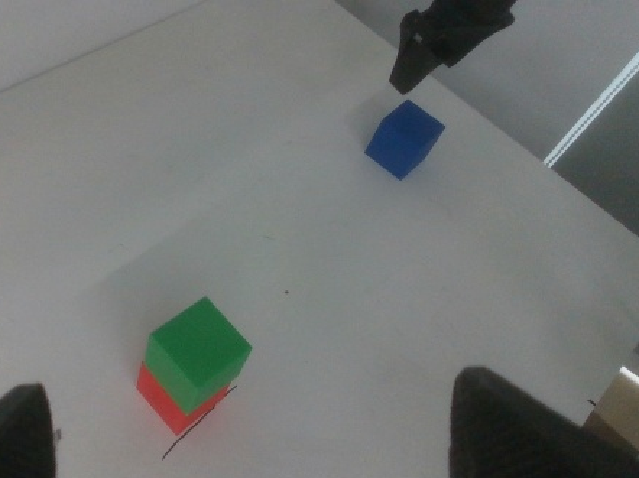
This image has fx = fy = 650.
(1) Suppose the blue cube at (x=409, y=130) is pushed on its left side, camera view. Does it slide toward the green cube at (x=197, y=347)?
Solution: No
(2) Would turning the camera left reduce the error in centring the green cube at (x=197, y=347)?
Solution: Yes
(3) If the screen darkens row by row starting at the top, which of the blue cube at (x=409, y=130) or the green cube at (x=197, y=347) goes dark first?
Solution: The blue cube
